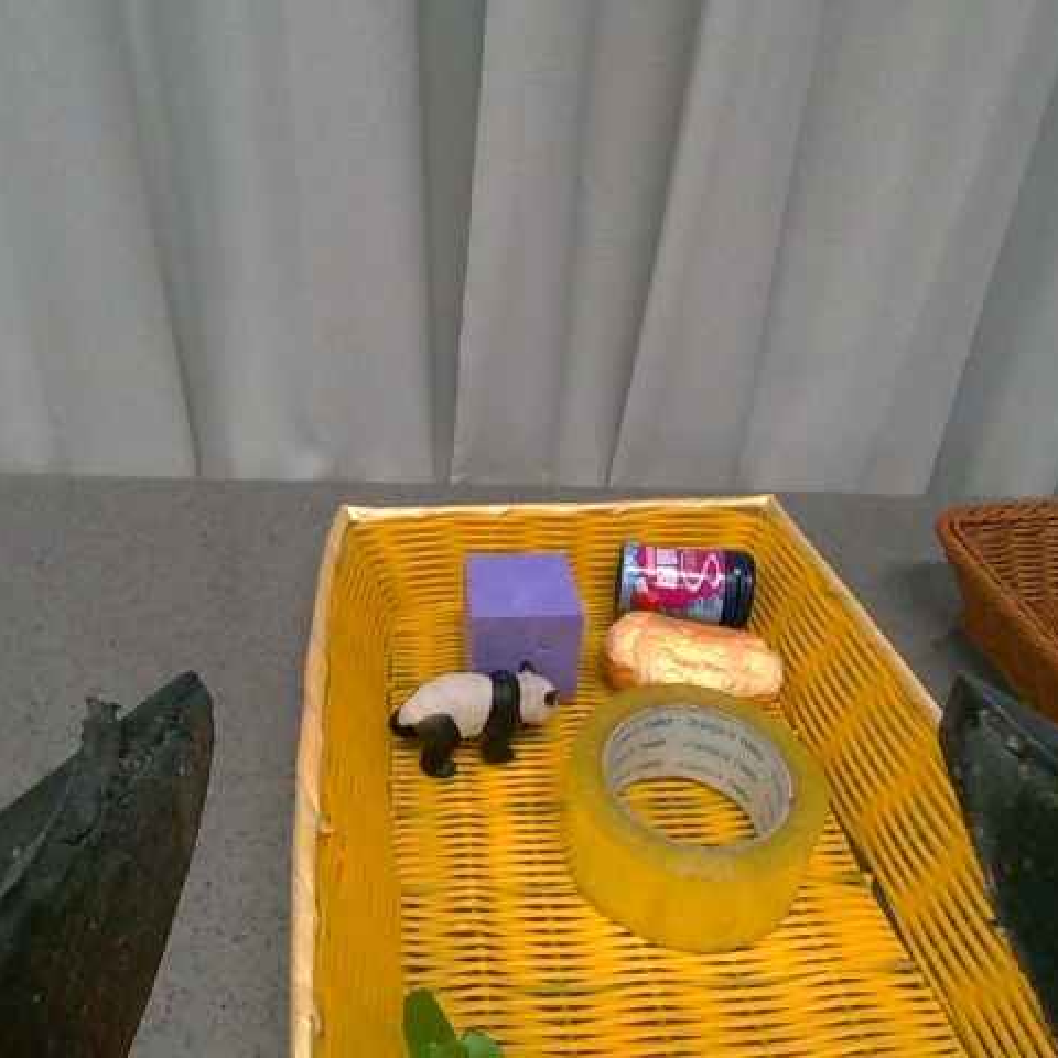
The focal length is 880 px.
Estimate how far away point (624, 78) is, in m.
0.55
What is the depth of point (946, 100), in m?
0.56
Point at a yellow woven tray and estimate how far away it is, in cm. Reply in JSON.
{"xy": [437, 887], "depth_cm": 38.6}
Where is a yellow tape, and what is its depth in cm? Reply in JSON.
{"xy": [693, 898], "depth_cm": 34.6}
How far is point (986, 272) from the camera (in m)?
0.63
